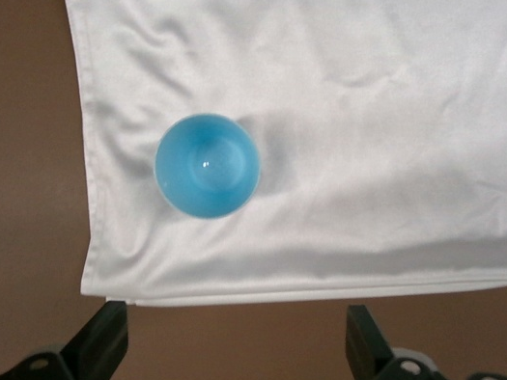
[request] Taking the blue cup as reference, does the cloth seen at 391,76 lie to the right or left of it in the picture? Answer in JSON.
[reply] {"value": "right"}
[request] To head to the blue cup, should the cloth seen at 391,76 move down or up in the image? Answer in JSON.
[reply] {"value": "down"}
